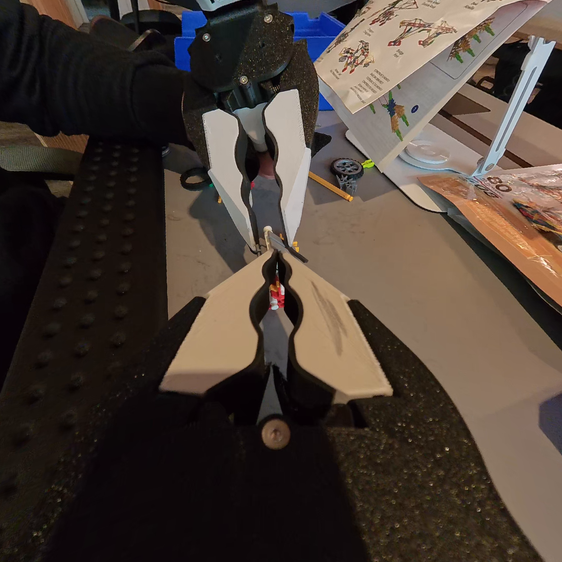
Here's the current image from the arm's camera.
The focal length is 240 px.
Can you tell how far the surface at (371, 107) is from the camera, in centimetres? It's about 27.9 centimetres away.
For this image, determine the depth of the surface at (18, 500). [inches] About 4.8 inches.
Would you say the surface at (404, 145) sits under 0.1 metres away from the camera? No.
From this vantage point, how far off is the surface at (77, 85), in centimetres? 27.2 centimetres or so.
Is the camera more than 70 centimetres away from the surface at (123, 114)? No.
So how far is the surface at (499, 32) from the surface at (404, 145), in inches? Looks like 3.5 inches.
